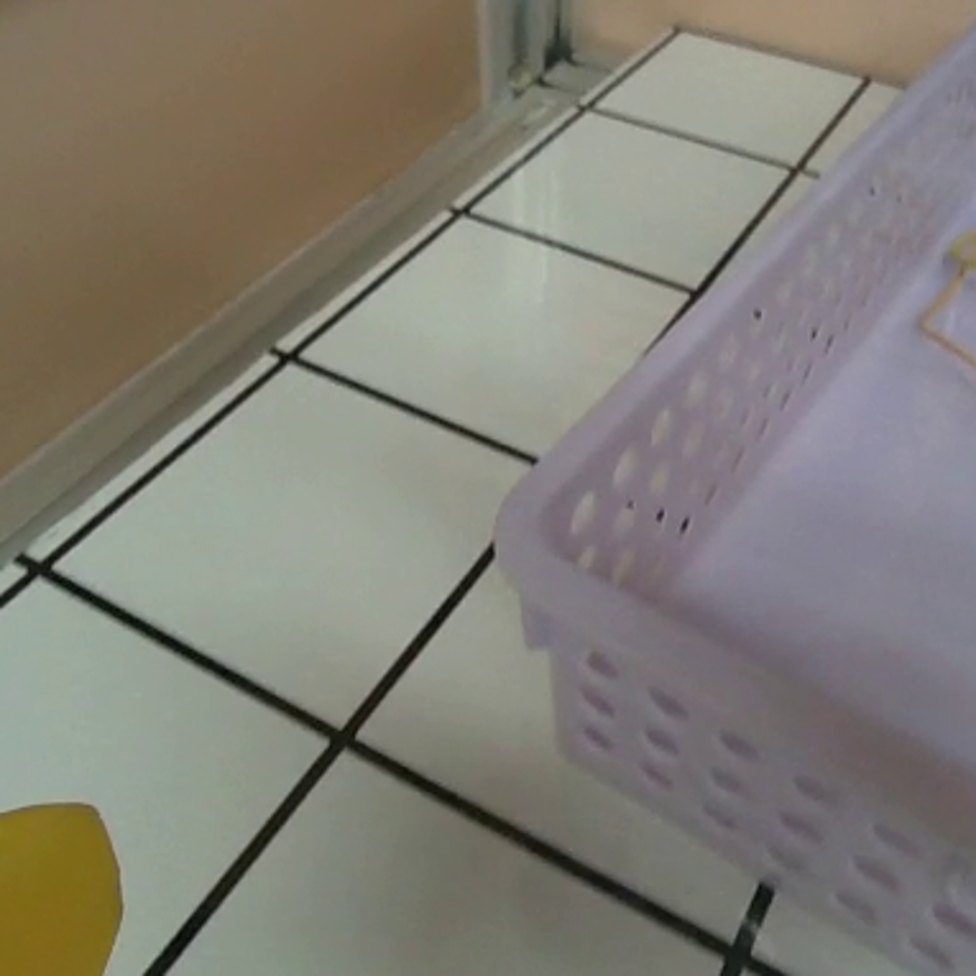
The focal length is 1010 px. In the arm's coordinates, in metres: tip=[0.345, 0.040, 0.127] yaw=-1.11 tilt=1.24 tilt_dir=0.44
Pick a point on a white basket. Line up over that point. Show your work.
White basket: pixel (788, 563)
Where the gripper would land: below the image
Gap right in the image ≈ 0.055 m
Gap up in the image ≈ 0.136 m
Image right, in the arm's axes = (cos(yaw), sin(yaw)) = (cos(-1.11), sin(-1.11)) = (0.445, -0.896)
Image up, in the arm's axes = (-sin(yaw), cos(yaw)) = (0.896, 0.445)
Move = gap right * image right + gap up * image up = 0.055 * (0.445, -0.896) + 0.136 * (0.896, 0.445) = (0.146, 0.011) m
Target = tip + move = (0.345, 0.040) + (0.146, 0.011) = (0.491, 0.051) m
Distance to move = sqrt(0.146^2 + 0.011^2) = 0.146 m
Lined up to begin with (within 0.02 m)? 0.146 >= 0.02, so no
